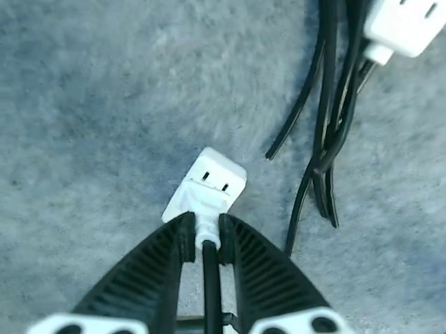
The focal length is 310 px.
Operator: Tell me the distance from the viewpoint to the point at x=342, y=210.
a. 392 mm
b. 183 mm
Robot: b
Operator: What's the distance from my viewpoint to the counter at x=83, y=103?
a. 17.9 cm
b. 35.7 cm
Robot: a
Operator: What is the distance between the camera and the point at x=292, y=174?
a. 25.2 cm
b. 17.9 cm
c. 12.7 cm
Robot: b
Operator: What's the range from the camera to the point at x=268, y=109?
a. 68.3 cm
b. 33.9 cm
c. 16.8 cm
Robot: c
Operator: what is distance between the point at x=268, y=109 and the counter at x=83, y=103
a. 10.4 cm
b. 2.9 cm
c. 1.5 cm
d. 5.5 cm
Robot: a
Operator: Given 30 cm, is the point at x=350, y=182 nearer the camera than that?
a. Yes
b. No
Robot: a
